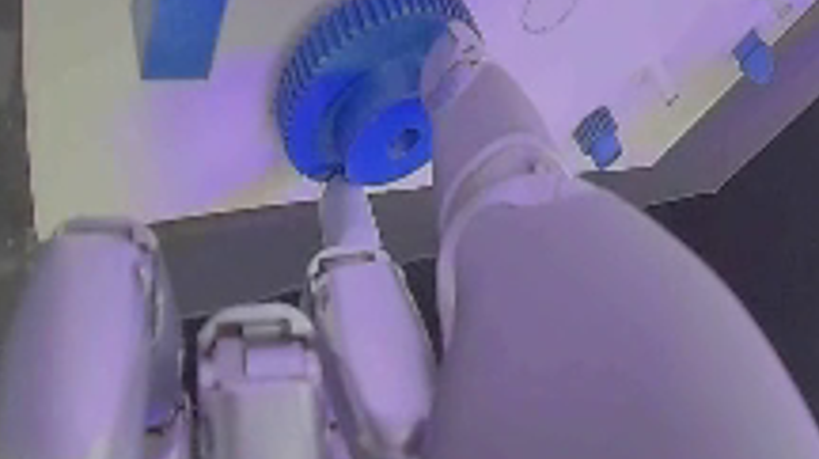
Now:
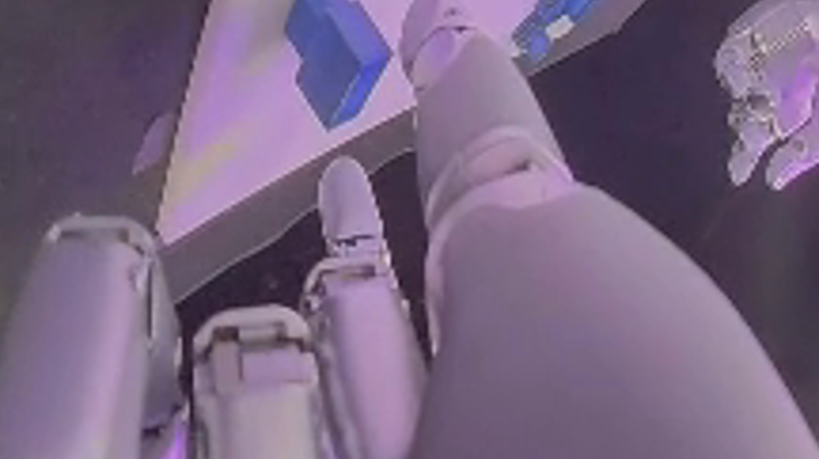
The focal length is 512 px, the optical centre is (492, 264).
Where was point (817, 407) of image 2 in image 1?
out of view
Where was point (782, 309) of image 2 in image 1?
out of view
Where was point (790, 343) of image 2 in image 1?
out of view
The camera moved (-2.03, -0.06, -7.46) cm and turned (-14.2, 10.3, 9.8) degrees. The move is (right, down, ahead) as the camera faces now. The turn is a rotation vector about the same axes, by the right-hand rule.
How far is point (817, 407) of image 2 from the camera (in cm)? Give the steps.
Same point in image 1: out of view, so can't triangulate
Depth by eye ≈ 119.2 cm
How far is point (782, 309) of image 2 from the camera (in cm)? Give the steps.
Same point in image 1: out of view, so can't triangulate
Depth by eye ≈ 113.4 cm
